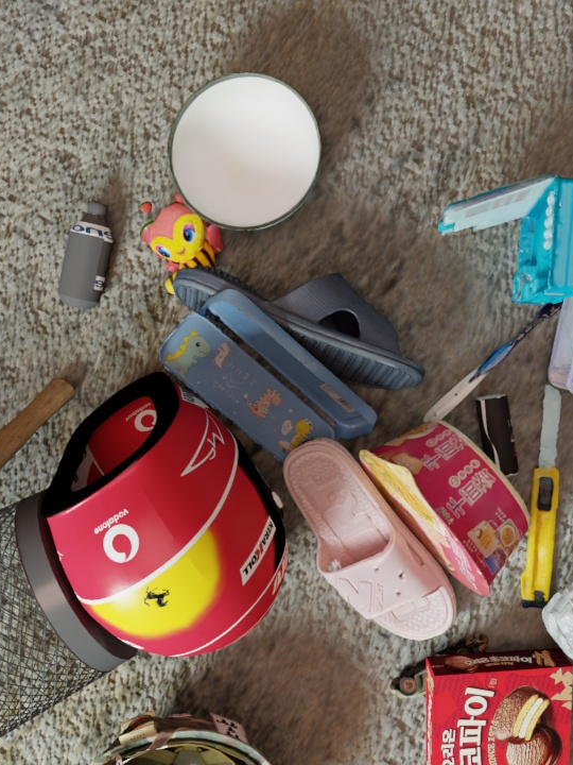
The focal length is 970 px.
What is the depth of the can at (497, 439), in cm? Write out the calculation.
Edge pixels: (492, 395), (504, 474)
Real size across the line of sight ≈ 8.0 cm
Size in pixels = √((504 - 492)² + (474 - 395)²) = 80 px
Depth = focal length · real size / size in pixels = 970 · 8.0 / 80 = 97.0 cm
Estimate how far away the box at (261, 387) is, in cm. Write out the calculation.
Edge pixels: (207, 299), (361, 435)
Real size across the line of sight ≈ 20.2 cm
Size in pixels = √((361 - 207)² + (435 - 299)²) = 205 px
Depth = focal length · real size / size in pixels = 970 · 20.2 / 205 = 95.6 cm
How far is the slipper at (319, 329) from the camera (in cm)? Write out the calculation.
Edge pixels: (179, 271), (420, 382)
Real size across the line of sight ≈ 26.4 cm
Size in pixels = √((420 - 179)² + (382 - 271)²) = 265 px
Depth = focal length · real size / size in pixels = 970 · 26.4 / 265 = 96.6 cm
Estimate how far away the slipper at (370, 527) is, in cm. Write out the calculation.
Edge pixels: (289, 453), (436, 636)
Real size across the line of sight ≈ 23.2 cm
Size in pixels = √((436 - 289)² + (636 - 453)²) = 235 px
Depth = focal length · real size / size in pixels = 970 · 23.2 / 235 = 95.8 cm
